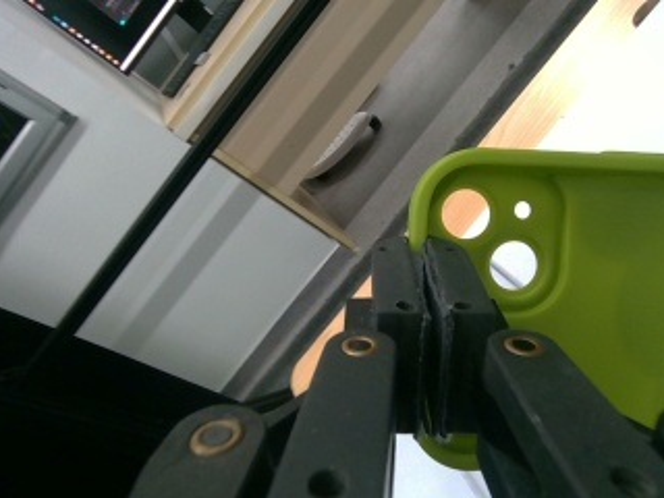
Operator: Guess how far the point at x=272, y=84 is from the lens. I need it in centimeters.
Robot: 133.6 cm
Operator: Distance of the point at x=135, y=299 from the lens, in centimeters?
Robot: 143.6 cm
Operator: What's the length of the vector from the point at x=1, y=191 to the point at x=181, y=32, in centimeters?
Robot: 97.2 cm
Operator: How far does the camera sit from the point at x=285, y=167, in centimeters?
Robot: 146.6 cm
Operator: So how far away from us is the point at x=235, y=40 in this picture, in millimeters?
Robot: 1250 mm
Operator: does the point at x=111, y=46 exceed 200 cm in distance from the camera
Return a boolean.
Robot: False
